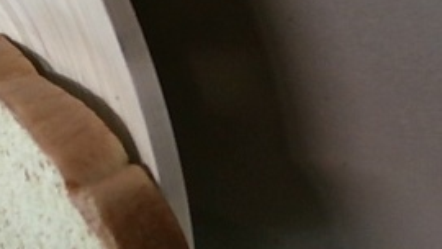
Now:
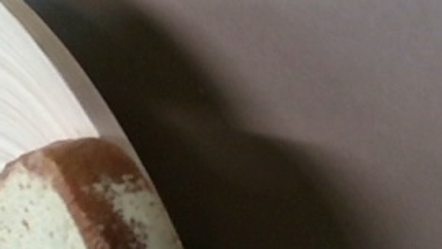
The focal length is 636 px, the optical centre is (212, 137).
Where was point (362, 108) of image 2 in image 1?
out of view
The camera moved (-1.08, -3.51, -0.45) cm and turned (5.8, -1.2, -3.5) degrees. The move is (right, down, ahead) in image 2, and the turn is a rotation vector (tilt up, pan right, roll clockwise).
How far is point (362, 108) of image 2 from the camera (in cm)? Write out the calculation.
Match in image 1: out of view, so can't triangulate
Depth by eye ~ 15.5 cm
